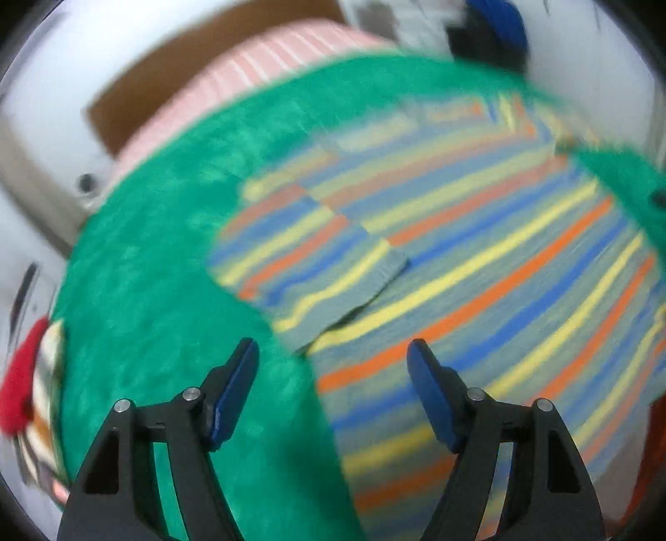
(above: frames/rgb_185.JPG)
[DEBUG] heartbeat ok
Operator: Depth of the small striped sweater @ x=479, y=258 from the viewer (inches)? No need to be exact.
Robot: 7 inches
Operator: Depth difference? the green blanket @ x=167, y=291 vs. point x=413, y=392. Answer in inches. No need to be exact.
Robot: 5 inches
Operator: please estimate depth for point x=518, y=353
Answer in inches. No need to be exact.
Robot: 5 inches
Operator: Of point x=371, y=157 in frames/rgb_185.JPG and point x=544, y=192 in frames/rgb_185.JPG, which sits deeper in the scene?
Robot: Point x=371, y=157 in frames/rgb_185.JPG
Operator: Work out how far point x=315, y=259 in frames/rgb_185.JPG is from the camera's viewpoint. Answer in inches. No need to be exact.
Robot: 9 inches
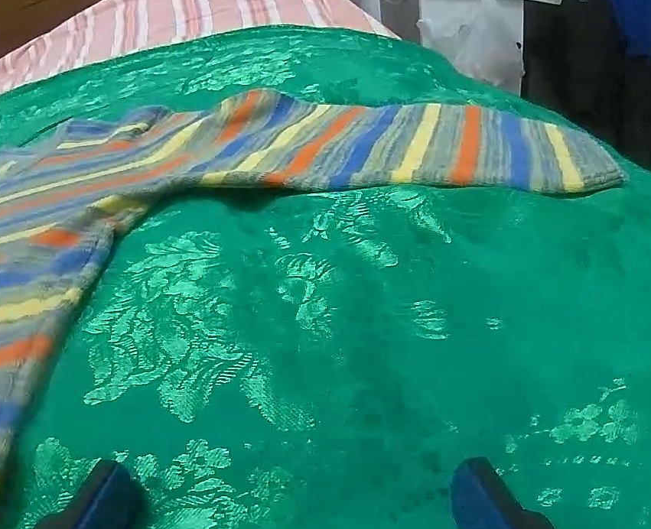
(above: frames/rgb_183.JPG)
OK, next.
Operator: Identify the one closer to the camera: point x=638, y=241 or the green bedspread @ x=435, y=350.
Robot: The green bedspread @ x=435, y=350
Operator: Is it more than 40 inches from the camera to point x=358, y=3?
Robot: Yes
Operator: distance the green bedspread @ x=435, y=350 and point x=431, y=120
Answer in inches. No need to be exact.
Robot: 8 inches
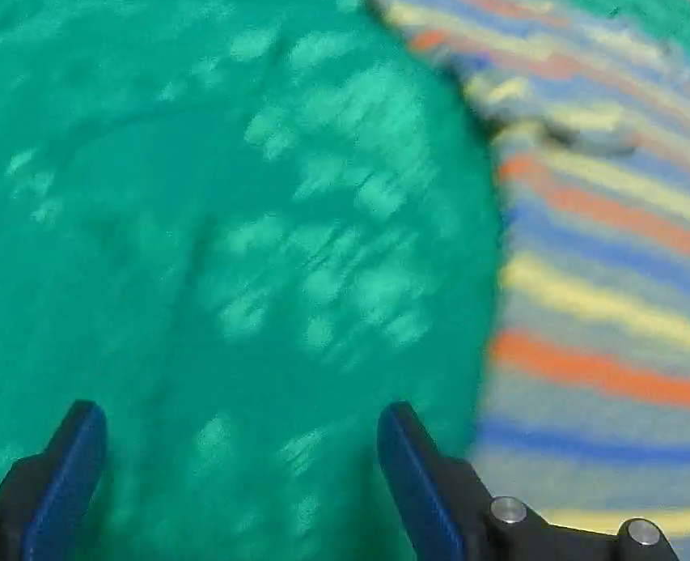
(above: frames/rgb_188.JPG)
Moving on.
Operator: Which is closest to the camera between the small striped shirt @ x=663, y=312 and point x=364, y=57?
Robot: The small striped shirt @ x=663, y=312
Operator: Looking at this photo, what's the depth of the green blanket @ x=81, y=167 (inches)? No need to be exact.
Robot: 7 inches
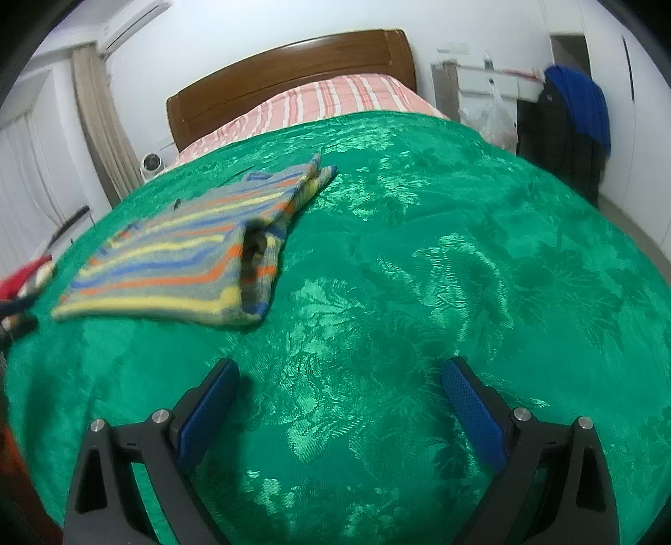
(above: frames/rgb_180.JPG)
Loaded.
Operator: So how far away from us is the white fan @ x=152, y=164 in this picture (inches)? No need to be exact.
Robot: 65 inches
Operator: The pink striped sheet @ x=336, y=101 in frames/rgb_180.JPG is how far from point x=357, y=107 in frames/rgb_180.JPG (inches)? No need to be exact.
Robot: 5 inches
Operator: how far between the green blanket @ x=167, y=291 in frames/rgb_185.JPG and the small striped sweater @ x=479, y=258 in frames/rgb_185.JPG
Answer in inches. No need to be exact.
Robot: 13 inches
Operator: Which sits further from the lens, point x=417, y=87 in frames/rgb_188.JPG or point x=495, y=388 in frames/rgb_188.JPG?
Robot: Point x=417, y=87 in frames/rgb_188.JPG
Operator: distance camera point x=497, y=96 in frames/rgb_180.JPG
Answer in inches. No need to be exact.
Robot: 38 inches
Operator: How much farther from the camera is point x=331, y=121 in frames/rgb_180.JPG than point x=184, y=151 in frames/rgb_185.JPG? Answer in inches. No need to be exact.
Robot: 6 inches
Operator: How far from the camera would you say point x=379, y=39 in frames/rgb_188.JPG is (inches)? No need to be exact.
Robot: 11 inches
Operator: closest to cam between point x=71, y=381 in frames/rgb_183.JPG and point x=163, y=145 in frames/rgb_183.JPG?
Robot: Point x=71, y=381 in frames/rgb_183.JPG
